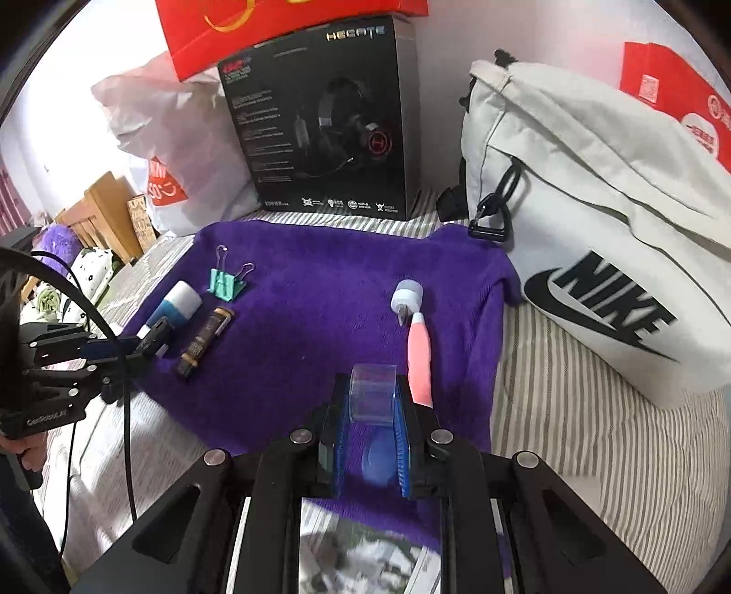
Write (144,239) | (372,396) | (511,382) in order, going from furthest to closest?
(144,239) → (511,382) → (372,396)

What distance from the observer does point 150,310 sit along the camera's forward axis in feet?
0.76

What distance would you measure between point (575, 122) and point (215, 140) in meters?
0.37

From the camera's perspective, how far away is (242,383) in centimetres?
20.2

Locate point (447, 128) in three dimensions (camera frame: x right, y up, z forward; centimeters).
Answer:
(9.4, 22.6, 28.5)

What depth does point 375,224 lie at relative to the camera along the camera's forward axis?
32.0cm

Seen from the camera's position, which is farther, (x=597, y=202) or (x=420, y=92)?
(x=420, y=92)

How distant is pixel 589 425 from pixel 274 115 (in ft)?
1.37

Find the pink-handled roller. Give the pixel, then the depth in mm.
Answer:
(413, 338), 200 mm

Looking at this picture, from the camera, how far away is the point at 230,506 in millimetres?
54

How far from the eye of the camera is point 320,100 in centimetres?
22.1

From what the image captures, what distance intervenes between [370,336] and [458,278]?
0.283 ft

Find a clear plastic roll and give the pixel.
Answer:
(372, 393)

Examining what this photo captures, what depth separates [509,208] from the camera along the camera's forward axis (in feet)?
0.56

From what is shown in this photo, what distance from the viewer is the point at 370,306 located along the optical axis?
235 millimetres

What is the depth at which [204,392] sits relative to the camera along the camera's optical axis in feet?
0.65

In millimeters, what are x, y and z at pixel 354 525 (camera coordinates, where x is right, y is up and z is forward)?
(-11, -133, 136)

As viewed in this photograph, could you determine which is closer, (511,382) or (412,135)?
(511,382)

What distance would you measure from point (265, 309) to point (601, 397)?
305 mm
